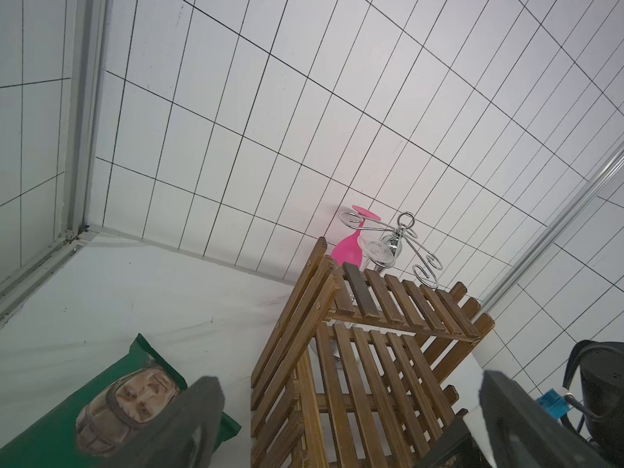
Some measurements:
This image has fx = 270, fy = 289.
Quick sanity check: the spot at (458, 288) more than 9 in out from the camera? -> Yep
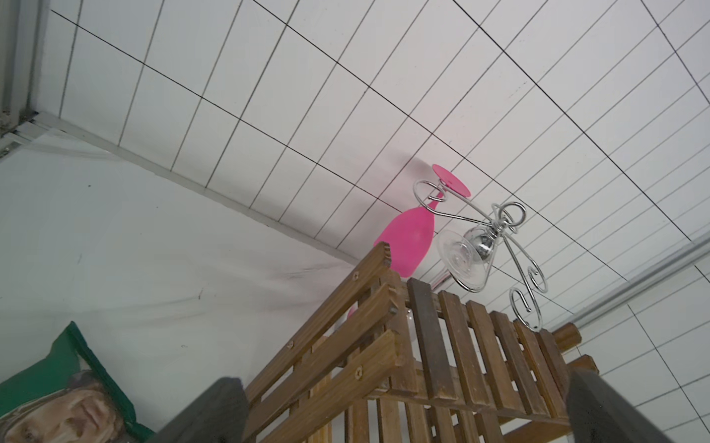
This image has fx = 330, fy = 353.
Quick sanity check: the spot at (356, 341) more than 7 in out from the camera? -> Yep
